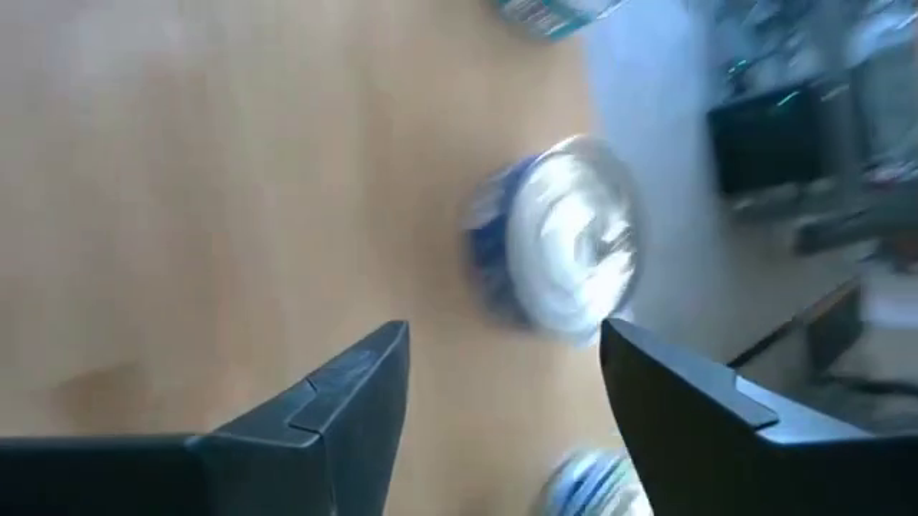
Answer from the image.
Question: What advance is still needed to bring the fingertips level with the blue-labelled can at (552, 235), in cm?
Answer: Something like 8.8 cm.

Question: Which way is the blue-labelled can at (552, 235) from the fingertips, left or right, and how far, in cm?
Answer: 2.4 cm to the right, roughly.

